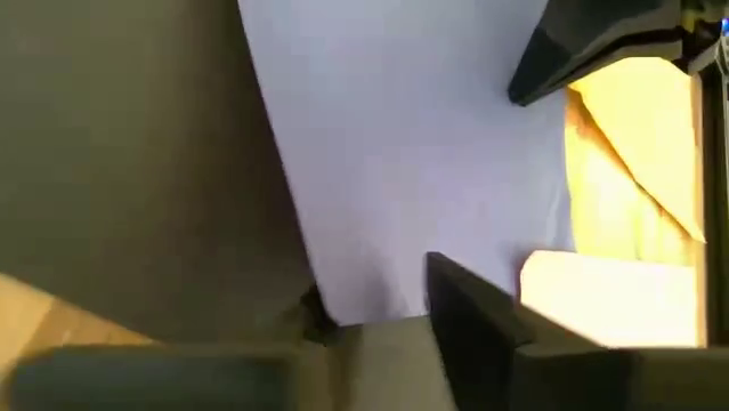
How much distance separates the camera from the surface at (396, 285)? Around 14.5 cm.
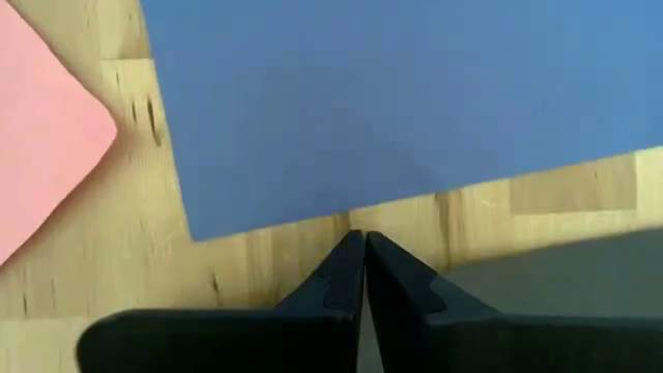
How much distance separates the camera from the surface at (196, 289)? Around 11.0 cm.
